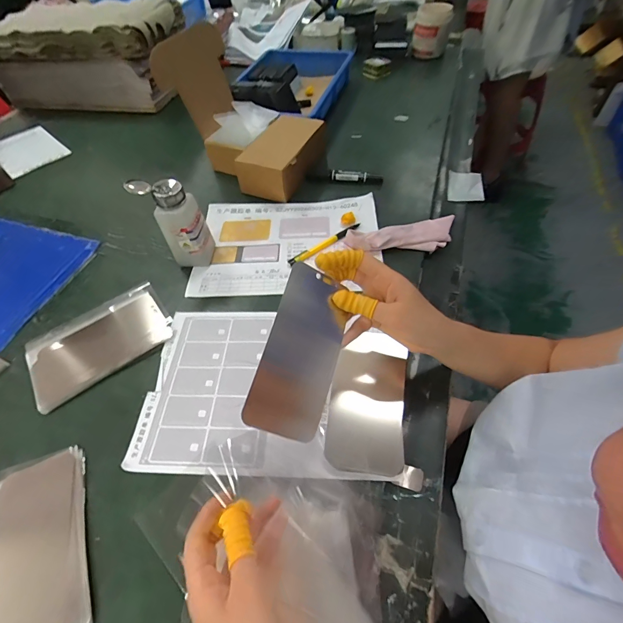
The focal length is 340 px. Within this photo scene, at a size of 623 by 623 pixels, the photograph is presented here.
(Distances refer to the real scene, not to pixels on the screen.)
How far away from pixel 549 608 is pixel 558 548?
39 millimetres

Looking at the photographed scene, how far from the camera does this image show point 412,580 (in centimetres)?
30.6

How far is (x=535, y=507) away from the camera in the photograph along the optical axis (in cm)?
27.9

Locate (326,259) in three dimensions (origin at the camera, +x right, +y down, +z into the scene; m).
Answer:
(0.015, -0.052, 0.341)

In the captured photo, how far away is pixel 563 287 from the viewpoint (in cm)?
140.0

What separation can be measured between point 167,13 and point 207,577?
1063 mm

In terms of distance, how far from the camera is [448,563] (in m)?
0.414

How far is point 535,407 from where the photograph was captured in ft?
1.047

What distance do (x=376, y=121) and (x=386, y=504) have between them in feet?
2.524

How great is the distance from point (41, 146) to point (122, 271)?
1.705ft

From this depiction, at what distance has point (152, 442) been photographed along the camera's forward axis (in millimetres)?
382

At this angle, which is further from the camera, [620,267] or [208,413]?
[620,267]

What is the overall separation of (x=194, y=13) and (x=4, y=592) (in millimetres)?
1257

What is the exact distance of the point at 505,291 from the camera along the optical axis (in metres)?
1.397

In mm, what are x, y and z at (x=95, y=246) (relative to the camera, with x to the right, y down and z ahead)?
(-366, -111, 583)

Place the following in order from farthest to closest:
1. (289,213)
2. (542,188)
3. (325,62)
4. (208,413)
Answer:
(542,188)
(325,62)
(289,213)
(208,413)

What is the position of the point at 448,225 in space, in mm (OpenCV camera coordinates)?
(222, -139, 558)

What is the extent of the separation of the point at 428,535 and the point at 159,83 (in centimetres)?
75.4

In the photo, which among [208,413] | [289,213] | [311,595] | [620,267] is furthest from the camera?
[620,267]

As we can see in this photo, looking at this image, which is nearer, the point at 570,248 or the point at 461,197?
the point at 461,197

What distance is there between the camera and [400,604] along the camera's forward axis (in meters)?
0.296

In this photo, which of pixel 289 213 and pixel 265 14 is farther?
pixel 265 14

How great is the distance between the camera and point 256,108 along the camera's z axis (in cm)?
69.3
